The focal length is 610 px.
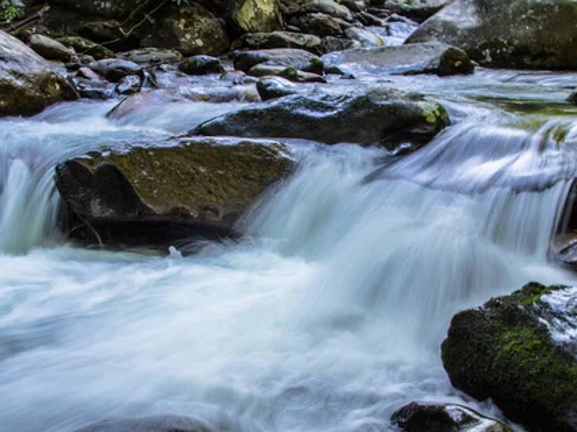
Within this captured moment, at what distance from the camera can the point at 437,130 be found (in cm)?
552

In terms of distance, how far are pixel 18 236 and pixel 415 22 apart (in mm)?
13307

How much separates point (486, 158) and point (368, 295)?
1824 millimetres

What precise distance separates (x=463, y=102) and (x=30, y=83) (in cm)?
496

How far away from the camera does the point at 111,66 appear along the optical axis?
9.05 meters

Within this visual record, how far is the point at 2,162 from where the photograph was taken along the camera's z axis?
568 cm

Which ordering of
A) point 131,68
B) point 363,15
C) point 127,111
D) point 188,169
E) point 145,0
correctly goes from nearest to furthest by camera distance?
point 188,169, point 127,111, point 131,68, point 145,0, point 363,15

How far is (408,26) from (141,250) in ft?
39.8

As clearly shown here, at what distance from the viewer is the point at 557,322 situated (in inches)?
108

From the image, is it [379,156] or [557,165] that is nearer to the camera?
[557,165]

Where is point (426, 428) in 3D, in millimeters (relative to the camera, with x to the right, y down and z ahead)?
(589, 912, 2611)

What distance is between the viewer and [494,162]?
495 cm

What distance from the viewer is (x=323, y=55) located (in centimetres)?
1074

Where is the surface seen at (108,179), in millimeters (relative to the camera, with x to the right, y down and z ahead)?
(-1375, -281, 4610)

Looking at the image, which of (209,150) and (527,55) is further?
(527,55)

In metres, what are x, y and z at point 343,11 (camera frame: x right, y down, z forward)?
(1.25, -4.70, 14.28)

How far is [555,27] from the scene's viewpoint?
994cm

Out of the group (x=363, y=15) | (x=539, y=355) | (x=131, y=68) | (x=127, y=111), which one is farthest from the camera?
(x=363, y=15)

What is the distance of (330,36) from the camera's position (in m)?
12.6

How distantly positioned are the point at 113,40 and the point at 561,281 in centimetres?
949

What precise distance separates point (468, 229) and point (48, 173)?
3643 mm

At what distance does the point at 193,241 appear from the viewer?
4.77 meters

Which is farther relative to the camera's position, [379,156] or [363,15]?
[363,15]
